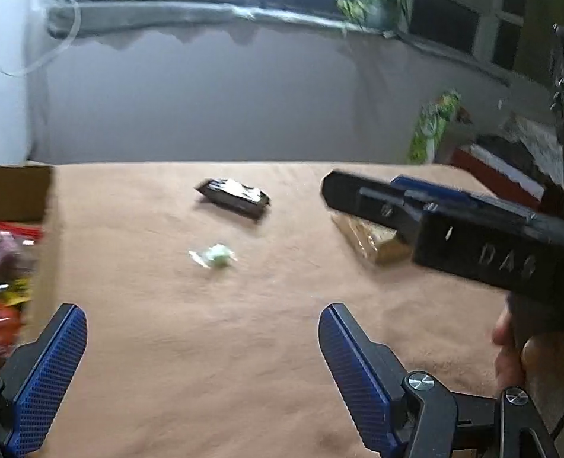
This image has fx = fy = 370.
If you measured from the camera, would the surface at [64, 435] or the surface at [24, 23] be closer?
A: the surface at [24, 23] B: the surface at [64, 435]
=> B
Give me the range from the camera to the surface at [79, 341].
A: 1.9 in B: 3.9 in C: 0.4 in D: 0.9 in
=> B
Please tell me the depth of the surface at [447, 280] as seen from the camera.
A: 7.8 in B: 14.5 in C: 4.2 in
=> B
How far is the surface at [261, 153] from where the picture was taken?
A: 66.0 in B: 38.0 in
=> B
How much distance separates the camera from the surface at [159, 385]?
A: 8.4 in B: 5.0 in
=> A
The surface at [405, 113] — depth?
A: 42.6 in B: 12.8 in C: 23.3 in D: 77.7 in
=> A
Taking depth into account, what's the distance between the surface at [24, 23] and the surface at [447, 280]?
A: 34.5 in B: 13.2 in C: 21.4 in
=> A
